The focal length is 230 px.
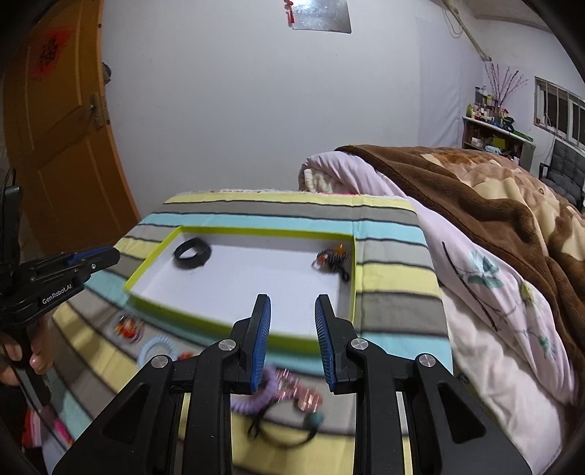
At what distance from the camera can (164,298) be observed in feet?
0.84

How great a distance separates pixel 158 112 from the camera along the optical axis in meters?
0.97

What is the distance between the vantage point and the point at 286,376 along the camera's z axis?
0.580 ft

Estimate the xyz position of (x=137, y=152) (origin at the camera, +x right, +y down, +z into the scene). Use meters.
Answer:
(-0.942, -0.573, 1.063)

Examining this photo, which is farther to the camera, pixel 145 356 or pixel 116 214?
pixel 116 214

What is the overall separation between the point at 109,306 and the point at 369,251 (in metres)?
0.39

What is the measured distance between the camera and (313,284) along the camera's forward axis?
26.3 cm

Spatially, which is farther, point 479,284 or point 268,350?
point 479,284

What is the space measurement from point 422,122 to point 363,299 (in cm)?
185.2

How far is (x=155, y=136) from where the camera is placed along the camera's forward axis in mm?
1045

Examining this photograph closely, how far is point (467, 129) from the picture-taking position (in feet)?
4.86

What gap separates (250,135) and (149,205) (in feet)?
2.67

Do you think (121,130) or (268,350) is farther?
(121,130)

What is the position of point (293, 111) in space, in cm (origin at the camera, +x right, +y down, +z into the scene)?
(1.4, -80.2, 117.8)

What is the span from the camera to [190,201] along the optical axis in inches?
19.68

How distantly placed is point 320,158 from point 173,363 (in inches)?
28.32

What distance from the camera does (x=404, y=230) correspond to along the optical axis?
327 millimetres

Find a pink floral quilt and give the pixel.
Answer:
(494, 292)
